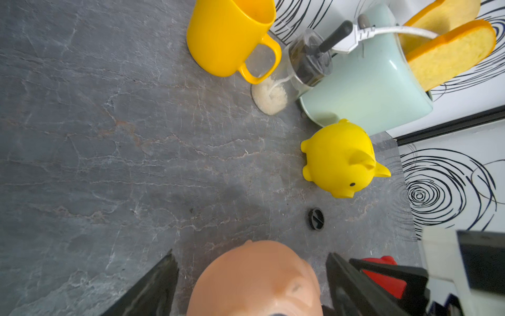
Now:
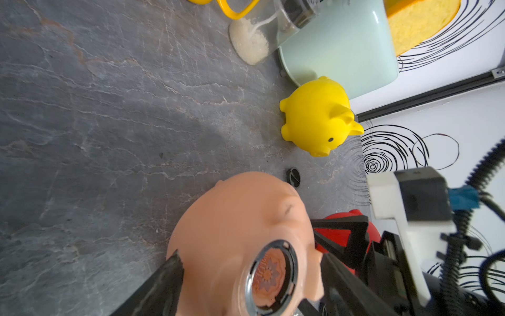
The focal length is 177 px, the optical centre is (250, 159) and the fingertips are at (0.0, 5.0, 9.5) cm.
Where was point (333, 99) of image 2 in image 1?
[353, 145]
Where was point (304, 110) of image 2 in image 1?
[323, 155]
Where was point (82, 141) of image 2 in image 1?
[135, 206]
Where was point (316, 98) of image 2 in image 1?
[335, 144]
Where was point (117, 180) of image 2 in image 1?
[157, 235]
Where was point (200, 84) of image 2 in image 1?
[224, 143]
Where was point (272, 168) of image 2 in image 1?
[292, 211]
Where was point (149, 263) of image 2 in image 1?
[178, 307]
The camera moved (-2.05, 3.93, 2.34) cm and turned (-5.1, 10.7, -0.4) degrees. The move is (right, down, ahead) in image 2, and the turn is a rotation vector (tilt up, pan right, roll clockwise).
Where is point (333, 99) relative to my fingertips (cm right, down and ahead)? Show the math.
In image 1: (353, 145)
Lens distortion: small, but non-square pixels can throw off triangulation
Depth by eye ~ 26.0 cm
Right of the camera ~ 12.2 cm
Down from the camera ~ -8.3 cm
Offset = (right, down, depth) - fingertips = (12.2, -8.3, 26.0) - (0.0, 5.0, 9.5) = (12.2, -13.3, 16.5) cm
Between the fingers? no
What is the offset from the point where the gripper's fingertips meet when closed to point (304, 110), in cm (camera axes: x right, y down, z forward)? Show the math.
In image 1: (323, 155)
Lens distortion: small, but non-square pixels can throw off triangulation
Depth by eye ~ 27.6 cm
Right of the camera ~ 8.4 cm
Down from the camera ~ -7.1 cm
Offset = (right, down, depth) - fingertips = (8.4, -7.1, 27.6) - (0.0, 5.0, 9.5) = (8.4, -12.1, 18.1) cm
Between the fingers? no
